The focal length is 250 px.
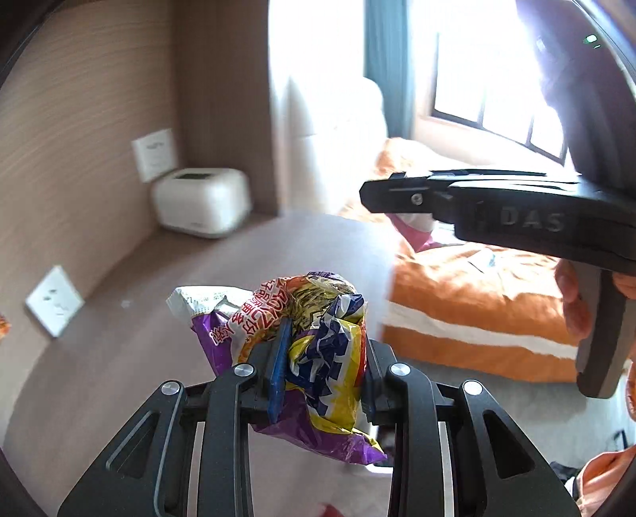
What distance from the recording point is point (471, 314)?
2.151 feet

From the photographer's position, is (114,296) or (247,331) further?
(114,296)

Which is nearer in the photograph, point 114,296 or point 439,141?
point 114,296

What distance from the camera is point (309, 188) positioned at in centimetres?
64.6

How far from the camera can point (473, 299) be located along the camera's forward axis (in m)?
0.655

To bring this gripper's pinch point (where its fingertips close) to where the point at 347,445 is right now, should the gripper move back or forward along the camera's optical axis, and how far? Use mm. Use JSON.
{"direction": "back", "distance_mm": 38}

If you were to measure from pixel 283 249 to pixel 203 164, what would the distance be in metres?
0.252

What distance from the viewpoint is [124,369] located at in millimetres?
195

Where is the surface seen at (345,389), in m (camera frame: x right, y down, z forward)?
(0.011, 0.049, 0.088)

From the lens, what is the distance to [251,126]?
0.337m

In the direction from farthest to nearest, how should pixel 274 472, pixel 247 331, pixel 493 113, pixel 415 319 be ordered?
pixel 493 113, pixel 415 319, pixel 274 472, pixel 247 331

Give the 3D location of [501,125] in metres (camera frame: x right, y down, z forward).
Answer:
(1.781, -1.375, 1.571)

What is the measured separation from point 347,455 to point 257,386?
0.064m

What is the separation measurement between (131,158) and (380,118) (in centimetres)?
183.2

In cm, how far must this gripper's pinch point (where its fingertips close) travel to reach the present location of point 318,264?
20.9

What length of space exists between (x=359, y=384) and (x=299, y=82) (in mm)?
665

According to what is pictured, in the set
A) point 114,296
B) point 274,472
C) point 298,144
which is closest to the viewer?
point 274,472

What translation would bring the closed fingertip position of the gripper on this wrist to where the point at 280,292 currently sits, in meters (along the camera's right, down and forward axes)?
(-0.020, -0.021, 0.000)

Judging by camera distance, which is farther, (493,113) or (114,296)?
(493,113)

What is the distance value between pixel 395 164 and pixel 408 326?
1.052 m

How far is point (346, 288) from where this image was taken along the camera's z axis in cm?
11.8

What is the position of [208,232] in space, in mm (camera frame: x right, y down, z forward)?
(-177, -55, 365)

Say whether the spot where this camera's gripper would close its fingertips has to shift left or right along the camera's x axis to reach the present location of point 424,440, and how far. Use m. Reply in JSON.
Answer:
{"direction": "right", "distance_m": 0.028}

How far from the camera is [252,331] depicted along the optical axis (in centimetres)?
11.8

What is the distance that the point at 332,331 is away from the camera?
94mm

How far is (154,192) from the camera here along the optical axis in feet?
1.186

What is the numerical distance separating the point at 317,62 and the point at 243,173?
595 mm
